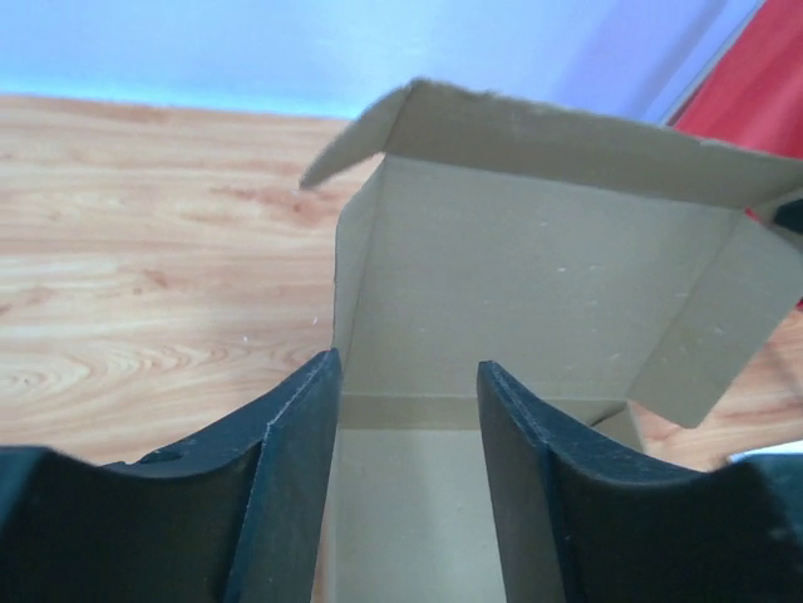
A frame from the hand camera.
### If you want to line up with the box at (581,250), is it a left or a right move? Format: JSON
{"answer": "right"}

### Question for the scene: gripper goes 20 cm ahead in its facing direction — is the box at (581,250) still beyond it? Format: JSON
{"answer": false}

